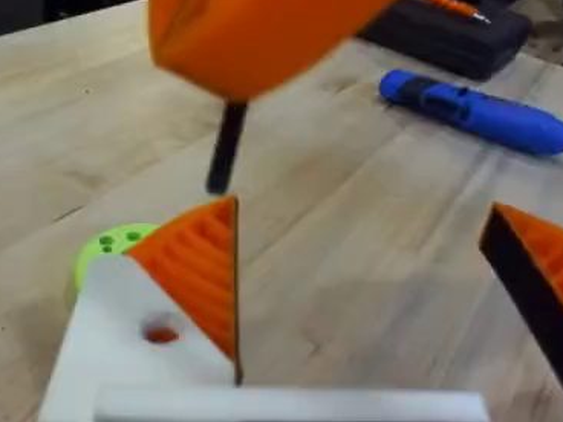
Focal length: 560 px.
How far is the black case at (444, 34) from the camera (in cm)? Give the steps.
True size ≈ 7.7 cm
Edge pixels: (440, 66), (448, 10)
Size in pixels = √((448 − 440)² + (66 − 10)²) = 57 px
Depth = focal length × true size / size in pixels = 560 × 7.7 / 57 = 75.6 cm
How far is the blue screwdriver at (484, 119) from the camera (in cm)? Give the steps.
True size ≈ 4.5 cm
Edge pixels: (480, 137), (492, 96)
Size in pixels = √((492 − 480)² + (137 − 96)²) = 43 px
Depth = focal length × true size / size in pixels = 560 × 4.5 / 43 = 58.6 cm
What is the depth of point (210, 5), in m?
0.092
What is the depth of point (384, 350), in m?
0.363
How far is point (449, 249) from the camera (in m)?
0.455
